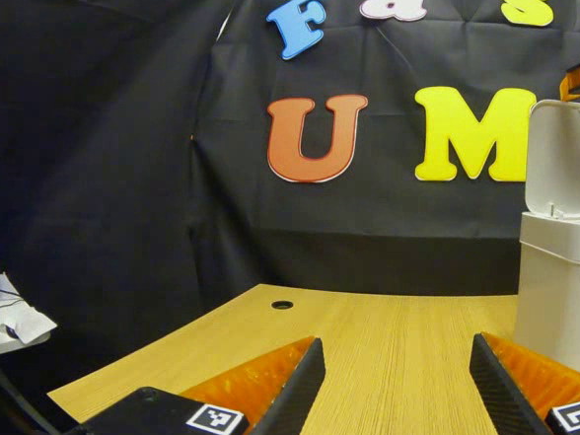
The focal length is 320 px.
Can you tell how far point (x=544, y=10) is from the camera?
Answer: 512 mm
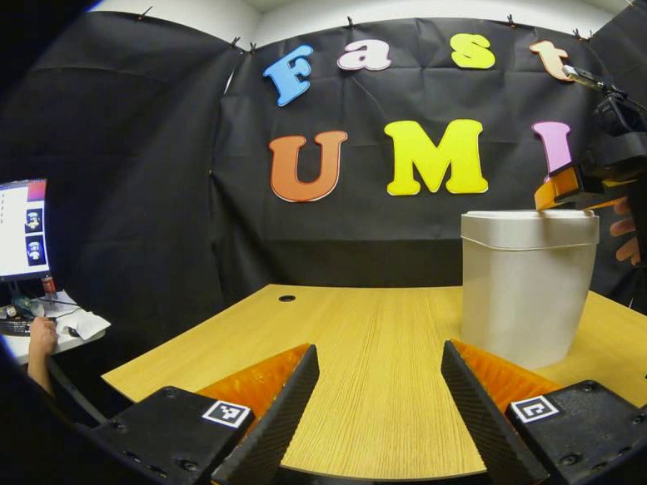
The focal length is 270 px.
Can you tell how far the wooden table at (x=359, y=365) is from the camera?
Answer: 392 mm
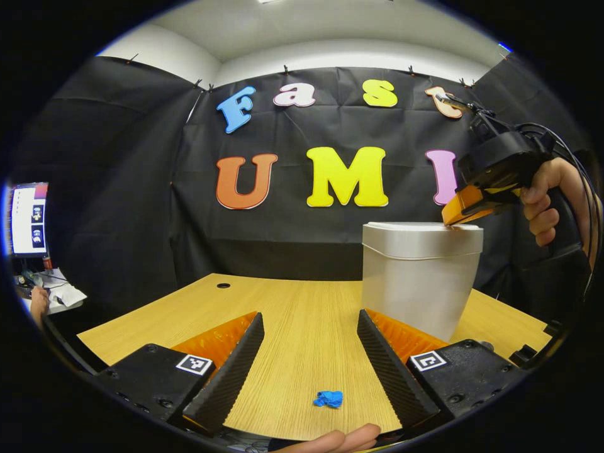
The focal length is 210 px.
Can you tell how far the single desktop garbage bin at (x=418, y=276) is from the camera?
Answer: 230 mm
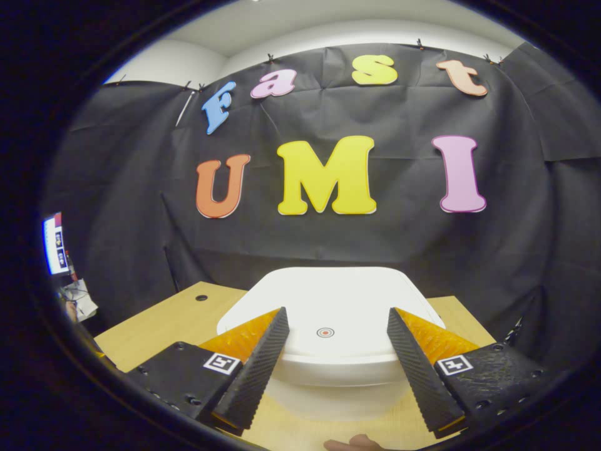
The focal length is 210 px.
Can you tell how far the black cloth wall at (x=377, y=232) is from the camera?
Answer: 608 mm
